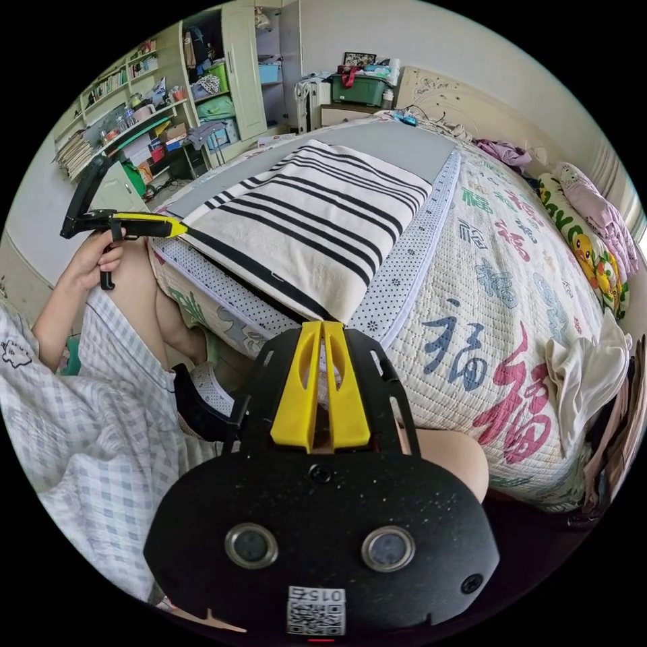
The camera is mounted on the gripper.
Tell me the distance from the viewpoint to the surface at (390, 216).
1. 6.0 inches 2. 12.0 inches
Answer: 2
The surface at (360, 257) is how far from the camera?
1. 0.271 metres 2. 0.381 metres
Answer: 1
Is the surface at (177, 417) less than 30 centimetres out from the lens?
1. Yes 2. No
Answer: 2
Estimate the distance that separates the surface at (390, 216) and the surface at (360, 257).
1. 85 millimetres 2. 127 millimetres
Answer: 2
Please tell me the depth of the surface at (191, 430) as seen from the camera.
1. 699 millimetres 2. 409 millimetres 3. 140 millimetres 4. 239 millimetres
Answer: 2
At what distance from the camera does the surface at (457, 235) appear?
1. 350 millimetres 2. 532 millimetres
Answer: 1
